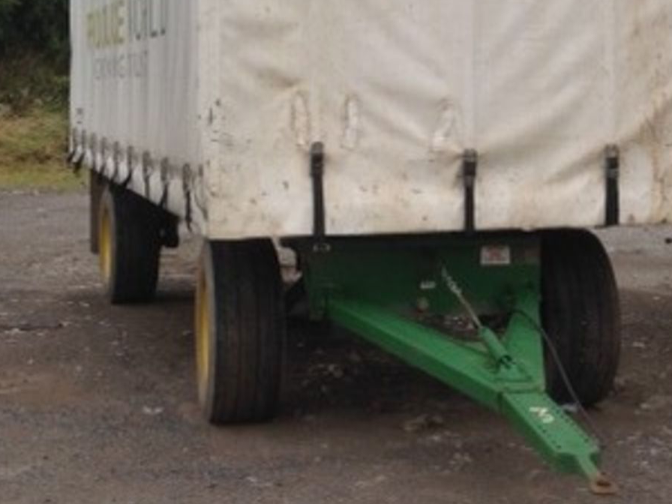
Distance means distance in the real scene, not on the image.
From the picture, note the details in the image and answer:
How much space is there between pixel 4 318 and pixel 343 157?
4713 millimetres

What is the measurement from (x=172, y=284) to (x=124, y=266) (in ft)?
4.94

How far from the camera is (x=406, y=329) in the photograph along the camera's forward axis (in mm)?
6675

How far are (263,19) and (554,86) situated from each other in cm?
134

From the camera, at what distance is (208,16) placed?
6273mm

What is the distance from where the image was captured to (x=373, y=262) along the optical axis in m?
6.99

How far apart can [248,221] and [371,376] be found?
219cm

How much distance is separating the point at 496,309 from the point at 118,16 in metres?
3.62

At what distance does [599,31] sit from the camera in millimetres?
6642

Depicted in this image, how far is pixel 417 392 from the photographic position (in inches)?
314

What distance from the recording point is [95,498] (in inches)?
242

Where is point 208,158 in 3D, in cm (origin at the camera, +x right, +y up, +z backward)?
(-53, 39, -631)

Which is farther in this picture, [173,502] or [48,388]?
[48,388]

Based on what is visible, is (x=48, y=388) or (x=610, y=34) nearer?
(x=610, y=34)

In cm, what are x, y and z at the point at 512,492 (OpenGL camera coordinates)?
(72, -97, -615)

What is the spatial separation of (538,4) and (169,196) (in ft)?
6.97

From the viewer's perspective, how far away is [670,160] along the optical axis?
6.76 metres

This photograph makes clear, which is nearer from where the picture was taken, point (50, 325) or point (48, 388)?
point (48, 388)

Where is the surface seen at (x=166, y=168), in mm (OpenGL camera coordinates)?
(-864, 427, -7663)

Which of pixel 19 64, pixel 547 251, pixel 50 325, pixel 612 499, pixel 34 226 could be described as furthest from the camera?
pixel 19 64

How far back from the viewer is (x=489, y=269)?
702 centimetres

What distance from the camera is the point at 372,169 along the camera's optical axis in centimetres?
652

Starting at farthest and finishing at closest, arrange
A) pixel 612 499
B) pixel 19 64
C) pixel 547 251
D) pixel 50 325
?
pixel 19 64 → pixel 50 325 → pixel 547 251 → pixel 612 499
